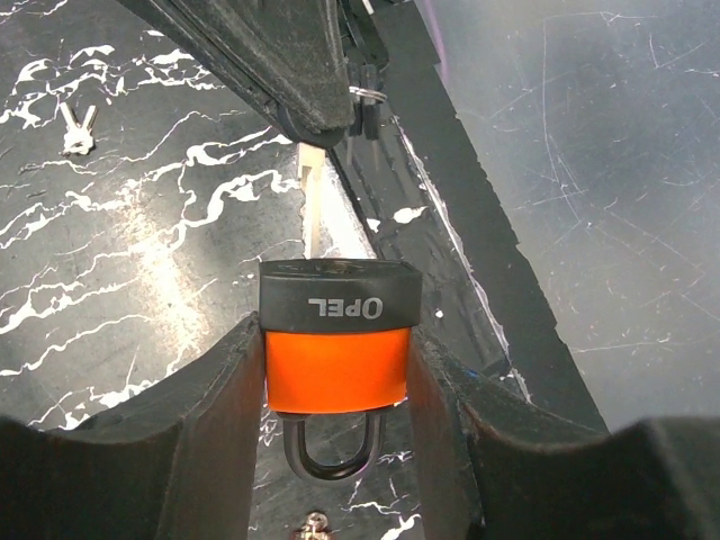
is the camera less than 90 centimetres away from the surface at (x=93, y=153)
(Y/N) Y
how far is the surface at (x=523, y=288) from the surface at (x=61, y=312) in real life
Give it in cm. approximately 38.7 centimetres
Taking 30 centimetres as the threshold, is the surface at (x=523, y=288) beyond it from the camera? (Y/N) Y
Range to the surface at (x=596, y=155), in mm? approximately 464 millimetres
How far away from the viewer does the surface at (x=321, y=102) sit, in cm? approximately 12.8 centimetres
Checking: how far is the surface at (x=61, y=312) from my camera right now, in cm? approximately 37.2 centimetres
